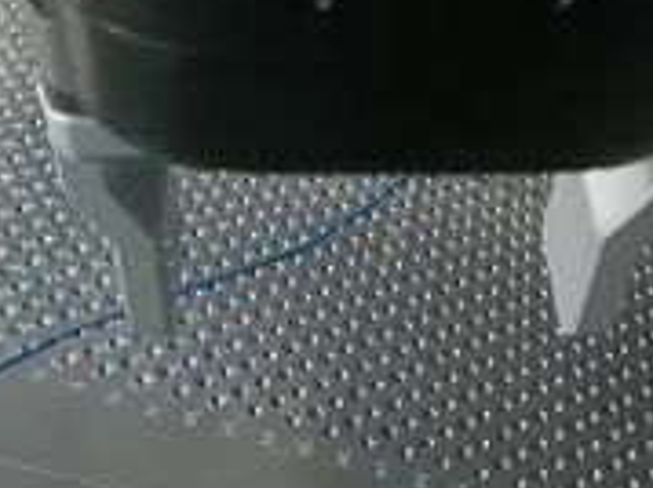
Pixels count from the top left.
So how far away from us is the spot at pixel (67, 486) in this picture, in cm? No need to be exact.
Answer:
50 cm
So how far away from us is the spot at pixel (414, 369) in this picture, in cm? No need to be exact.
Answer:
61 cm
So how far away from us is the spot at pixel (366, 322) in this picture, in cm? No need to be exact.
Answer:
63 cm
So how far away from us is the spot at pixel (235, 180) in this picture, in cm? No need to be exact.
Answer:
69 cm
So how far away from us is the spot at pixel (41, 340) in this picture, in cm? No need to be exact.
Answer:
56 cm
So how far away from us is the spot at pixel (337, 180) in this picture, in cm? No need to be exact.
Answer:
72 cm
